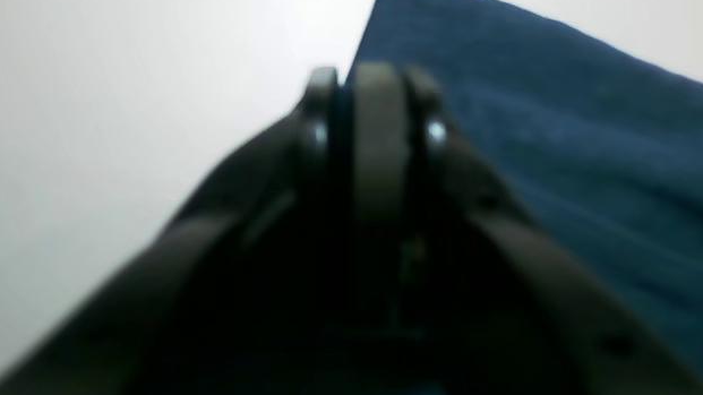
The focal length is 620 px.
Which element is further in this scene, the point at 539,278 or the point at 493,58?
the point at 493,58

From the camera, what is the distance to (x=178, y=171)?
15.8 centimetres

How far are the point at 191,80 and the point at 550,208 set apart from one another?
0.332 ft

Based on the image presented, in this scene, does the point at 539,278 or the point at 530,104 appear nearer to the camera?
the point at 539,278

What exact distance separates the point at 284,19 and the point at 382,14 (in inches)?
1.09

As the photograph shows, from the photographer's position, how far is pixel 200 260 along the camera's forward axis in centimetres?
7.5

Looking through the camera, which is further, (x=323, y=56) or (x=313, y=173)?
(x=323, y=56)

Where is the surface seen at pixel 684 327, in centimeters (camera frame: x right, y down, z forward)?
(8.6, 3.3, 16.1)

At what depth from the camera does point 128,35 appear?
16.4 cm

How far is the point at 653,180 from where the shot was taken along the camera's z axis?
16.5 cm

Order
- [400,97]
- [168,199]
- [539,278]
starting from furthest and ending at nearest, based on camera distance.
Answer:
1. [168,199]
2. [400,97]
3. [539,278]

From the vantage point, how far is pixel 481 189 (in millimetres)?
91

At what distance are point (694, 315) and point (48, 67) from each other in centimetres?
18.1

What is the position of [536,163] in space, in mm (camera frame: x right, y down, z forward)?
(49, -9, 164)

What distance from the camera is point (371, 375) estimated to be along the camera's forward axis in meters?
0.145

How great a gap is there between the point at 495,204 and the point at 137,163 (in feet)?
0.336

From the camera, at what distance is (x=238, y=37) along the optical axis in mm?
167

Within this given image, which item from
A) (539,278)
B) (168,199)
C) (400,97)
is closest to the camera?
(539,278)

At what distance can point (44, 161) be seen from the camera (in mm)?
155

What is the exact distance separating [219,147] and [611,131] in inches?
4.18

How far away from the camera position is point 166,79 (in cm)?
16.3

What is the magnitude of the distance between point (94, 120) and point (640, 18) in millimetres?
160

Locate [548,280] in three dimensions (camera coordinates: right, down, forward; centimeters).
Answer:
(2.3, 0.9, 7.3)
